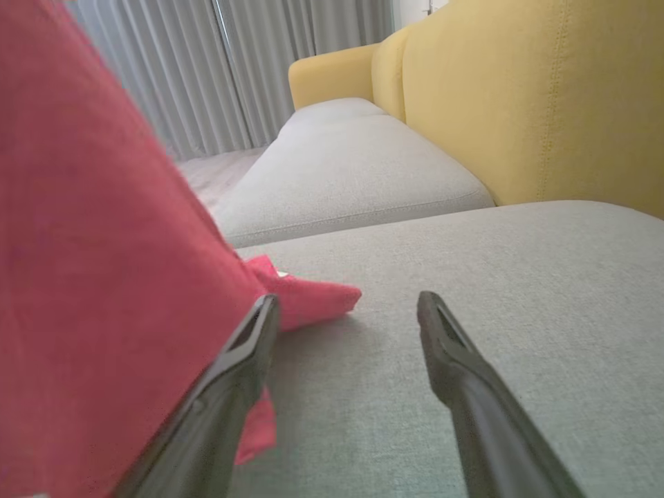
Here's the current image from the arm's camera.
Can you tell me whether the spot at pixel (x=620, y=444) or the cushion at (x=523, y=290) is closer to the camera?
spot at pixel (x=620, y=444)
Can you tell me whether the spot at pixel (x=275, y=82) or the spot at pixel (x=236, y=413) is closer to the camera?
spot at pixel (x=236, y=413)
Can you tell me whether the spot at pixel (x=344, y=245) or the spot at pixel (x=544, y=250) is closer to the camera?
spot at pixel (x=544, y=250)
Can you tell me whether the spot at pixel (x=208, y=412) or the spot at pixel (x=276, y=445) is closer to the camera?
spot at pixel (x=208, y=412)
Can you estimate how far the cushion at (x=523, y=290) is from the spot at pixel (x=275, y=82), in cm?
363.4
